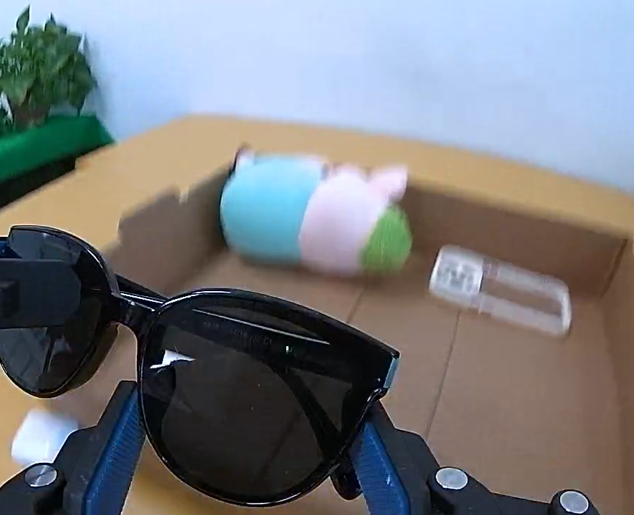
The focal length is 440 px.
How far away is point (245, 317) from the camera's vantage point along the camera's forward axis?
100 mm

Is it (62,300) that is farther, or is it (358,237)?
(358,237)

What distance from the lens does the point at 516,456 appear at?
257 mm

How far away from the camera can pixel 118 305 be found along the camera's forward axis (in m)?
0.109

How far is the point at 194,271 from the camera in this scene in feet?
1.389

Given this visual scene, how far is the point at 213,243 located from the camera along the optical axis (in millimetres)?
450

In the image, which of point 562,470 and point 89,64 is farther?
point 89,64

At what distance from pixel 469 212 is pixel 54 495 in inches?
17.00

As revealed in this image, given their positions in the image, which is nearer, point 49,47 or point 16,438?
point 16,438

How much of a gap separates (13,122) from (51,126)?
13.9 cm

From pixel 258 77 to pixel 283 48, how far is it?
93mm

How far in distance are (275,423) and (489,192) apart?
652mm

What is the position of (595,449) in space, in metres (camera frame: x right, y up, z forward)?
(0.215, -0.136, 0.257)

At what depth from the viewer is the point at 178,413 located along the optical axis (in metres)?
0.099

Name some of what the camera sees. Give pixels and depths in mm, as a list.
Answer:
- white earbud case (41, 437): 228 mm

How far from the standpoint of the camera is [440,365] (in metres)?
0.331

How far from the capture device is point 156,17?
0.940m

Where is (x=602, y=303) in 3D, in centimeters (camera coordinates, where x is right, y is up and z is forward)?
(31.6, -4.5, 40.6)
